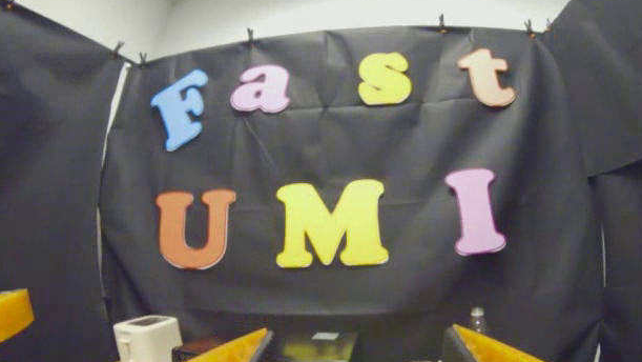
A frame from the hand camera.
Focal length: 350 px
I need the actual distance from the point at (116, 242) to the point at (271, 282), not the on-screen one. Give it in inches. 26.4
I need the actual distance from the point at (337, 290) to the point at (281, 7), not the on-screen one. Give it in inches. 76.8
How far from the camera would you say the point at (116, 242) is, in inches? 45.2
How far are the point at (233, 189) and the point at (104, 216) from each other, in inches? 23.4
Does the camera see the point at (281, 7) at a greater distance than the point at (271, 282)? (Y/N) Y
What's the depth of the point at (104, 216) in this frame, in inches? 46.6
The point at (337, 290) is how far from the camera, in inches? 39.3
